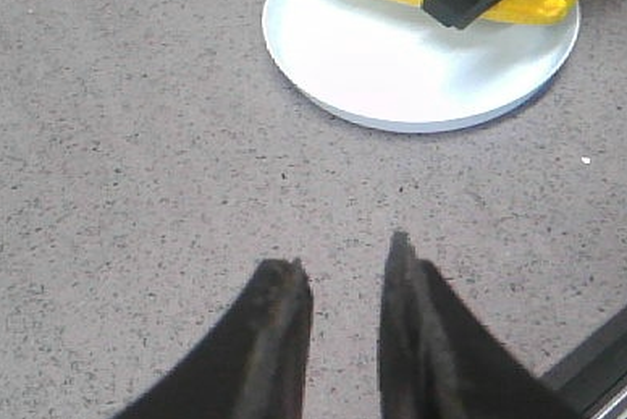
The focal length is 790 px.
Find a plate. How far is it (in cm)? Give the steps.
Pixel: (369, 57)
Opposite edges: (266, 37), (550, 77)
Size in pixels = √((550 − 266)² + (77 − 37)²) = 287 px
Actual size ≈ 16.0 cm
Distance from the camera = focal length × actual size ÷ size in pixels = 790 × 16.0 ÷ 287 = 44.0 cm
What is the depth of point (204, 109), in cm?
44.4
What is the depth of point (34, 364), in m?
0.348
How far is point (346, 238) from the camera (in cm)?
38.0
